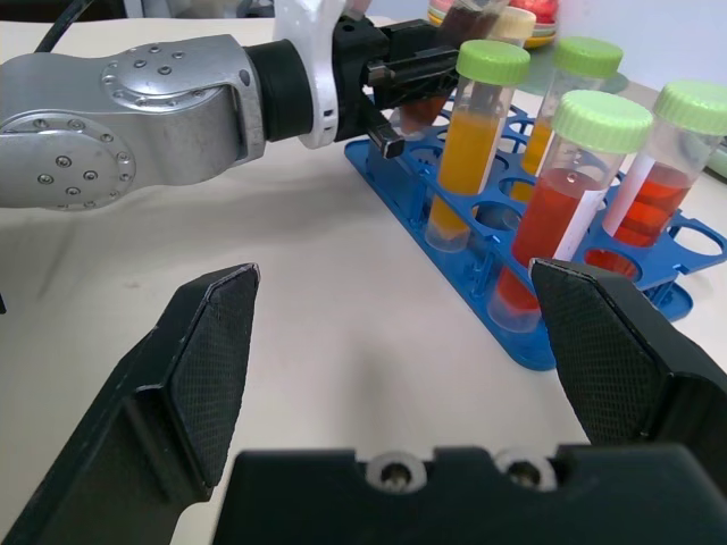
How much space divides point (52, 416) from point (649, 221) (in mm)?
278

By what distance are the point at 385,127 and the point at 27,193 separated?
16.9cm

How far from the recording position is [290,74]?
210 millimetres

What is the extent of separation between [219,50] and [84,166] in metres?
0.077

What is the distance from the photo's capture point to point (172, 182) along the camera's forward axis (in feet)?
0.697

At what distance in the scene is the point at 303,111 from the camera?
0.220 m

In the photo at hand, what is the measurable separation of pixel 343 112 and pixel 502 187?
10.4cm

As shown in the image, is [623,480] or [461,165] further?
[461,165]

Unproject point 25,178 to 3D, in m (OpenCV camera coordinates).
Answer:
(-0.137, -0.038, 0.183)

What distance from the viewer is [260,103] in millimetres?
210

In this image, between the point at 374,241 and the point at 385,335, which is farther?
the point at 374,241

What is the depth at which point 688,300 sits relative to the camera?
0.256 m

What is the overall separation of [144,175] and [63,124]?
0.124ft

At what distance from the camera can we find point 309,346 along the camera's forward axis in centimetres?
21.1

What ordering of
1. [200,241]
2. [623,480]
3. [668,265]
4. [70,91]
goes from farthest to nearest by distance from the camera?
[200,241] > [668,265] > [70,91] > [623,480]

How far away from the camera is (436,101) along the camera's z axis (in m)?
0.270

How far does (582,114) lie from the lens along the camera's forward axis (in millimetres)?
158

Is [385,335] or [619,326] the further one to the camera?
[385,335]

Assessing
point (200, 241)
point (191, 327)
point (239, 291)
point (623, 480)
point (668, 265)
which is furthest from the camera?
point (200, 241)

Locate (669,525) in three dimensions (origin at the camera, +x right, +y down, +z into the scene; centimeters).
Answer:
(3.0, 2.4, 4.2)

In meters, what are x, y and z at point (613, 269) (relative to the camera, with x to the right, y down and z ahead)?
(0.131, -0.001, 0.228)

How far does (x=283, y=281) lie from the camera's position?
0.792 feet

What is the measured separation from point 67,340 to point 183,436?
17.4 centimetres
